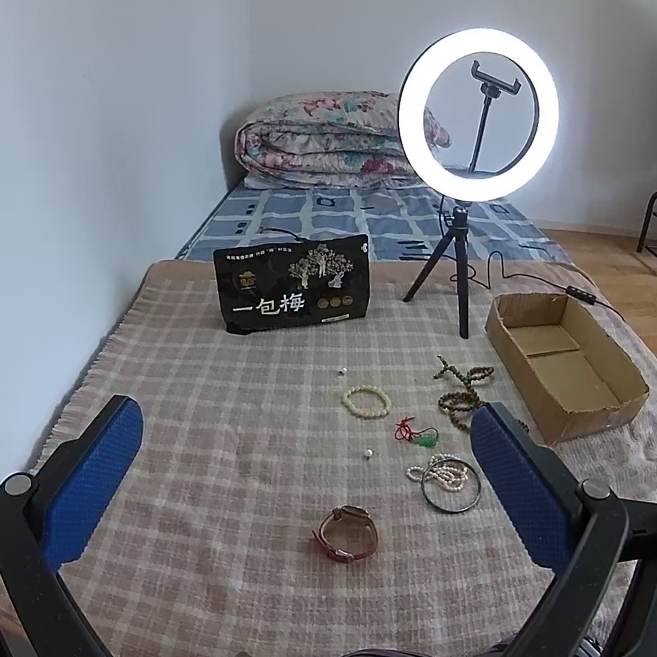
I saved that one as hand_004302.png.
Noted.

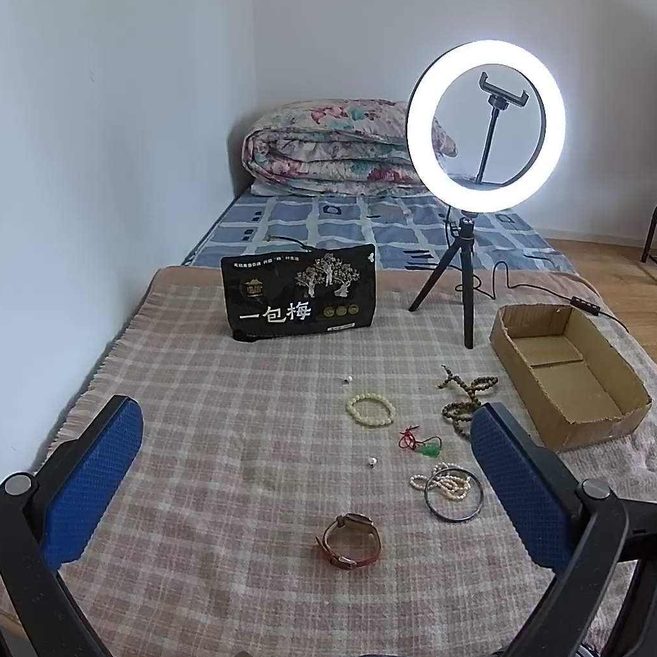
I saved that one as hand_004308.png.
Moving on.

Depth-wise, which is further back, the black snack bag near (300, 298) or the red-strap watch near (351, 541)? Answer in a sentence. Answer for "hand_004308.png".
The farther one is the black snack bag.

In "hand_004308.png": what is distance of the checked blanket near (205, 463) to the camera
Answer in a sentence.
Its depth is about 42.3 cm.

